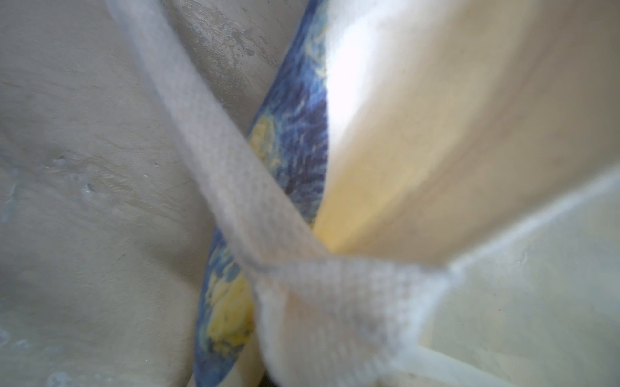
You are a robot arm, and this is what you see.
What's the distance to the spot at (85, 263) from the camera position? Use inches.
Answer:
4 inches
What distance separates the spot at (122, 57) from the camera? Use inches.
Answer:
6 inches
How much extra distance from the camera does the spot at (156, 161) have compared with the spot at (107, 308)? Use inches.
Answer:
1 inch
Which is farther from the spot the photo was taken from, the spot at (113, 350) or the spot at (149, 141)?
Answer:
The spot at (149, 141)
